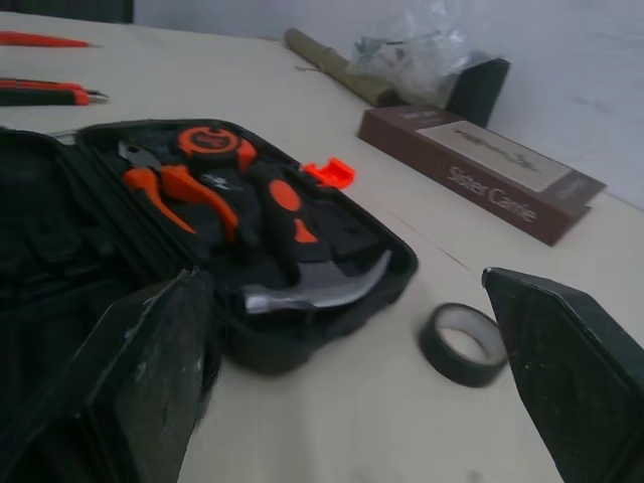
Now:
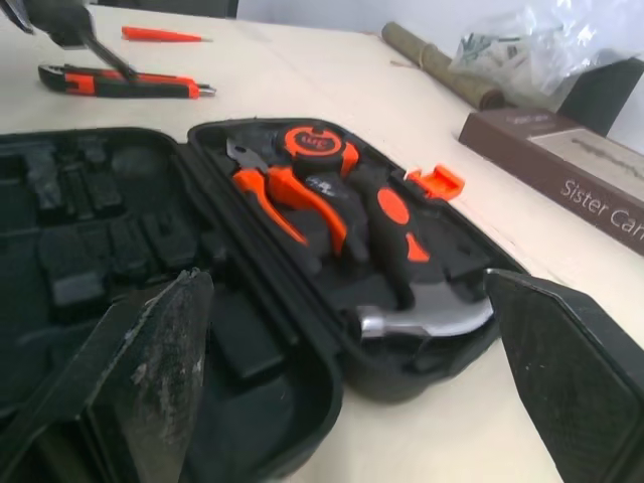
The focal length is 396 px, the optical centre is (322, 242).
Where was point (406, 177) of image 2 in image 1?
[300, 169]
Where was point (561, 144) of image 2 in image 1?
[446, 134]
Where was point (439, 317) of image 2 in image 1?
[324, 291]
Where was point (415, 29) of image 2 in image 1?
[316, 35]
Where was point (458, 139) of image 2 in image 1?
[356, 135]
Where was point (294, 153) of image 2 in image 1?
[189, 151]
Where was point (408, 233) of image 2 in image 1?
[296, 219]
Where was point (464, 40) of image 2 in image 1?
[357, 44]
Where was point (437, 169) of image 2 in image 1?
[331, 161]
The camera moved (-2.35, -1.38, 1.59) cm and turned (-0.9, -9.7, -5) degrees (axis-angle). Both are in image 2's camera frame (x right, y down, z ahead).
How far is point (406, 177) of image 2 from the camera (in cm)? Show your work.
Match in image 1: (300, 169)
Lens distortion: small
Without the rotation = (300, 169) rotated by (0.9, 9.7, 5) degrees = (374, 163)
Shift in x = 374 - 406 = -32 px
Pixels from centre = 374 - 322 = 52 px
Depth = (focal length × move right - pixels from centre × move ahead) / shift = (396 × (-2.35) - 52 × 1.59) / (-32) = (-930.6 - 82.68) / (-32) = -1013.28 / (-32) = 31.7 cm
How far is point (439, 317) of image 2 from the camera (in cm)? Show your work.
Match in image 1: (324, 291)
Lens distortion: small
Without the rotation = (324, 291) rotated by (0.9, 9.7, 5) degrees = (387, 288)
Shift in x = 387 - 439 = -52 px
Pixels from centre = 387 - 322 = 65 px
Depth = (focal length × move right - pixels from centre × move ahead) / shift = (396 × (-2.35) - 65 × 1.59) / (-52) = (-930.6 - 103.35) / (-52) = -1033.95 / (-52) = 19.9 cm
